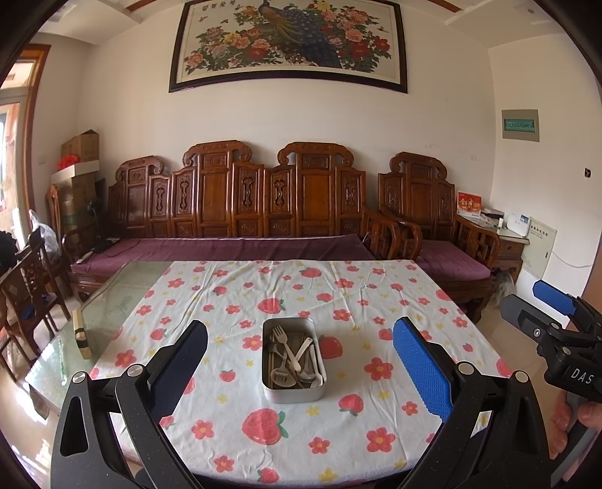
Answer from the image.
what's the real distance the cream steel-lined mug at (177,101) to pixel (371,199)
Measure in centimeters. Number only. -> Not in view
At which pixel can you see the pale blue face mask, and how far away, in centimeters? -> No pale blue face mask visible
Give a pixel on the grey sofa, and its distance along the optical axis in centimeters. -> Grey sofa not visible
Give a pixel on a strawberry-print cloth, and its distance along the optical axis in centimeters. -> (338,305), 68.7 cm
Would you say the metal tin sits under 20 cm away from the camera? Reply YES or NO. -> NO
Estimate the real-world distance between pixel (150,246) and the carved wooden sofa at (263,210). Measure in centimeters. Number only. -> 83.7
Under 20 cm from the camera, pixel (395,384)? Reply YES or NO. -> NO
